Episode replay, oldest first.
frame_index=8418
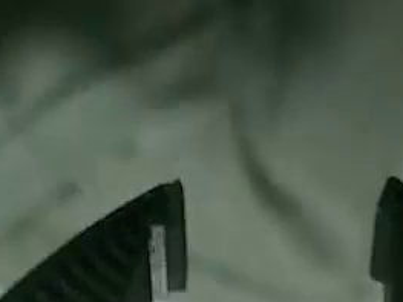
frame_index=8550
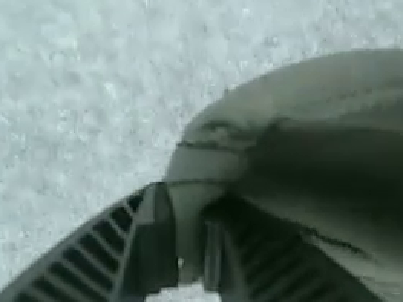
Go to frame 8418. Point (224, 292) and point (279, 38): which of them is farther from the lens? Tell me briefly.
That's point (224, 292).
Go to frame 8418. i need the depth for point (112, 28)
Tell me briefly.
The camera is 157 mm from point (112, 28).
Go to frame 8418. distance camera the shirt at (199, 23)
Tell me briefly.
158 mm or so.
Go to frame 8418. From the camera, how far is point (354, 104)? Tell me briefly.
Close to 161 mm.
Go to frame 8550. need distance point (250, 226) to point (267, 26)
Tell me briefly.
About 236 mm, straight-line.
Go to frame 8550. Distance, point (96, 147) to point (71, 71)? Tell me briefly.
I'd say 50 mm.
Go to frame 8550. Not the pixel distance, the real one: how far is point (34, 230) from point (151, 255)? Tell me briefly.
Close to 291 mm.
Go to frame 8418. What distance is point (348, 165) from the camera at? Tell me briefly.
I'd say 168 mm.
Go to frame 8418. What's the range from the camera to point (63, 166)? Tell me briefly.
Somewhere near 174 mm.
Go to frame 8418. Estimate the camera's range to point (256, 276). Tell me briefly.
About 184 mm.
